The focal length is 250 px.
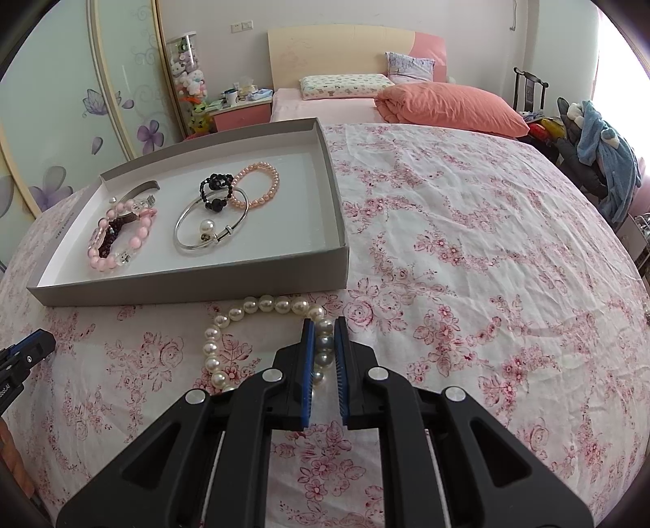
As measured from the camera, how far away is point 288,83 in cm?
158.3

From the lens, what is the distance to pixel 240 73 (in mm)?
1502

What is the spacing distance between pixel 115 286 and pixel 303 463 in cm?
14.5

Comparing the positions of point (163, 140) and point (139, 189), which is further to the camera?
point (163, 140)

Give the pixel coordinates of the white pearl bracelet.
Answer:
(261, 306)

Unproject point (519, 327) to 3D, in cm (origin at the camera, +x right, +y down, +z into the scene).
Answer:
(12.0, 3.9, 11.7)

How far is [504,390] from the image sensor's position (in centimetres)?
9.5

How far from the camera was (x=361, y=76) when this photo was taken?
144.7cm

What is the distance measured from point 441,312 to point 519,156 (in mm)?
340

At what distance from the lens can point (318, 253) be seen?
0.377 ft

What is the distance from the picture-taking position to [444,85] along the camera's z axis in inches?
34.04

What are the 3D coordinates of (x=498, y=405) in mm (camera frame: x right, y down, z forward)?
(90, 73, 90)

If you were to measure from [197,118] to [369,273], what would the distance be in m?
2.08

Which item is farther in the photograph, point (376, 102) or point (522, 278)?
point (376, 102)

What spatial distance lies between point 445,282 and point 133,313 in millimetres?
208

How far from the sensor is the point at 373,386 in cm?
7.2

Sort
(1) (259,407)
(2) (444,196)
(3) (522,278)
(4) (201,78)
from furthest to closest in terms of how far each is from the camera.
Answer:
1. (4) (201,78)
2. (2) (444,196)
3. (3) (522,278)
4. (1) (259,407)

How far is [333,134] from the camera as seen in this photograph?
289mm
